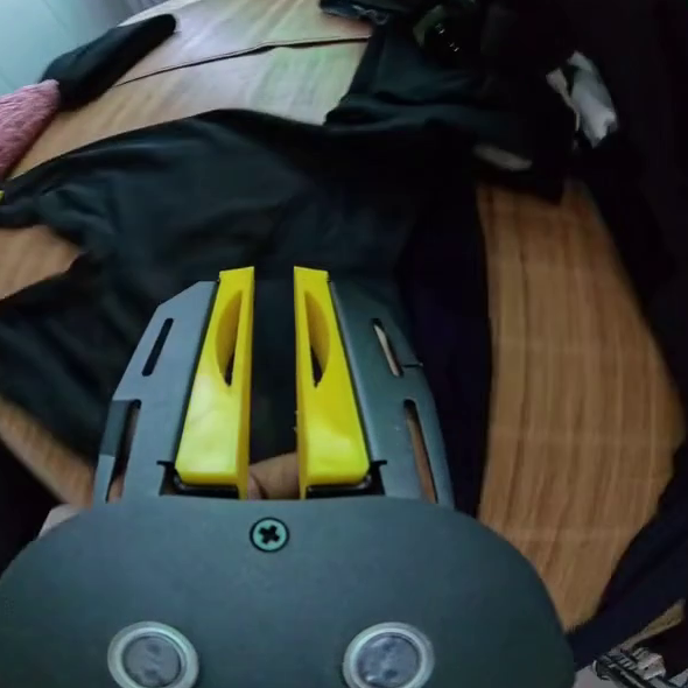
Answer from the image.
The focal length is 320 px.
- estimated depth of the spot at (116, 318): 0.262 m.
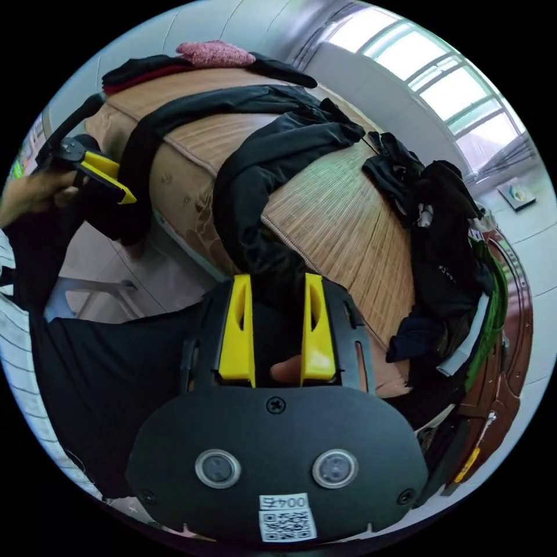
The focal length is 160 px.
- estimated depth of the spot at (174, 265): 0.652 m.
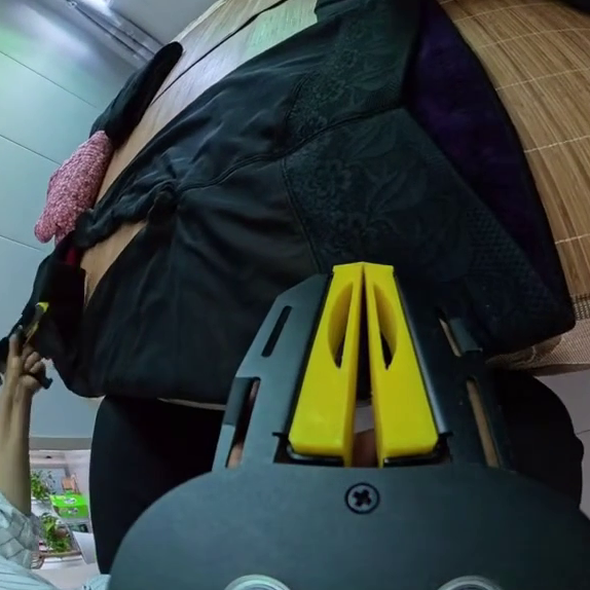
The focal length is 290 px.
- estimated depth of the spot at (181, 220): 0.333 m.
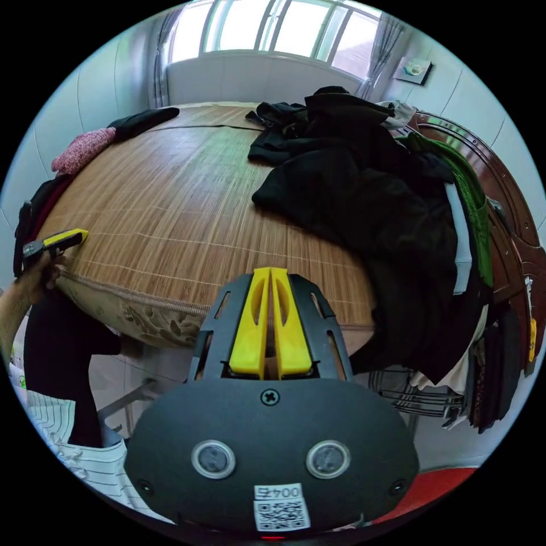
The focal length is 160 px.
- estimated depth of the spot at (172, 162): 0.327 m.
